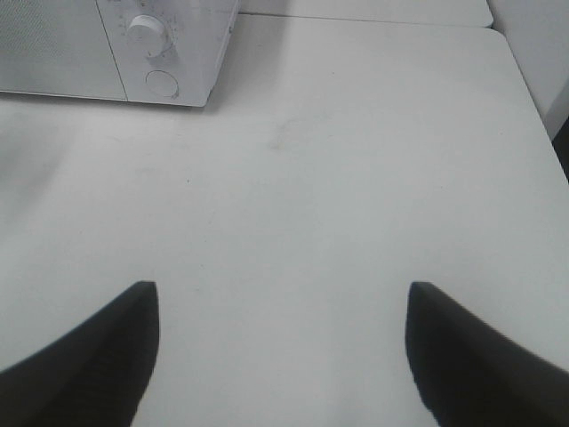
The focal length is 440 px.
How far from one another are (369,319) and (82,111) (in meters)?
0.409

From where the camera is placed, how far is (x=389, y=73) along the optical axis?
23.67 inches

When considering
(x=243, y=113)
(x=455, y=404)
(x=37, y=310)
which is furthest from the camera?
(x=243, y=113)

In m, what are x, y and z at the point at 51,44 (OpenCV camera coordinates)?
(-0.247, -0.161, 0.475)

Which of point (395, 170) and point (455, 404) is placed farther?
point (395, 170)

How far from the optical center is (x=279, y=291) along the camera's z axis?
38.4cm

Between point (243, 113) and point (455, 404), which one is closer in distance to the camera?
point (455, 404)

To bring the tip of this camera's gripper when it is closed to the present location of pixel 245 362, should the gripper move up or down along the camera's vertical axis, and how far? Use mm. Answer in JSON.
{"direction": "down", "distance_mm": 97}

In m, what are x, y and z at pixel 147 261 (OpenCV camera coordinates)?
(-0.124, 0.058, 0.403)

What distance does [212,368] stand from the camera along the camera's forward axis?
1.121 feet

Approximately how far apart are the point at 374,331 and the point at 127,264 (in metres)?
0.223

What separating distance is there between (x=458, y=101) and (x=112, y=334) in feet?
1.831

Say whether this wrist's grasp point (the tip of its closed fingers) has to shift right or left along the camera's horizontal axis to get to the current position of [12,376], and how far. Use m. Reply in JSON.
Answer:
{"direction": "left", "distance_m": 0.044}

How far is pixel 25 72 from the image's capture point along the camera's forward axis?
0.507 m

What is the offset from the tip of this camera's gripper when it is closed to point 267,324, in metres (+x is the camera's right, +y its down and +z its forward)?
(-0.014, 0.073, 0.245)

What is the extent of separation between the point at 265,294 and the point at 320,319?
2.04 inches

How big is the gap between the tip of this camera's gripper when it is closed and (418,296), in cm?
3.5

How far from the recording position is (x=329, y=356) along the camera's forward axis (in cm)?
34.8

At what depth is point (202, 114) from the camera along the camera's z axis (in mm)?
538

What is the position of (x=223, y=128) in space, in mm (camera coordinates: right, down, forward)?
(-72, -80, 522)

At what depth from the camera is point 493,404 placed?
79 mm

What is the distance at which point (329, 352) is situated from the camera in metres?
0.350

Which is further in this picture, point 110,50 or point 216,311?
point 110,50

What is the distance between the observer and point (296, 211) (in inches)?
17.41

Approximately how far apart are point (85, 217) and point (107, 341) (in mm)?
384

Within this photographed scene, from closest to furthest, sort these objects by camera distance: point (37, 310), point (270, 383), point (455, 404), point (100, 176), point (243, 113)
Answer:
point (455, 404) < point (270, 383) < point (37, 310) < point (100, 176) < point (243, 113)

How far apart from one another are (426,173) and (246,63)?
288 millimetres
